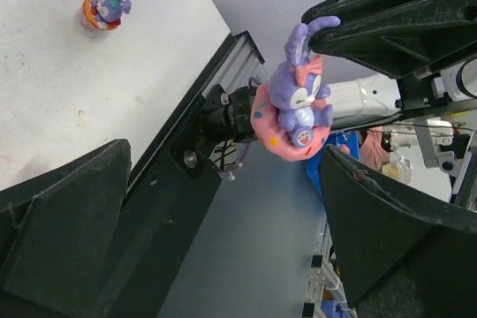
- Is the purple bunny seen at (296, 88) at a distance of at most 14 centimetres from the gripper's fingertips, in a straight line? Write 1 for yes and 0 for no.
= 1
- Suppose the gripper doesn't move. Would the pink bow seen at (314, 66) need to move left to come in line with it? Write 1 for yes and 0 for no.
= 1
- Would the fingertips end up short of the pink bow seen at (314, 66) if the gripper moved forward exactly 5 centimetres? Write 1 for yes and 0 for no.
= 1
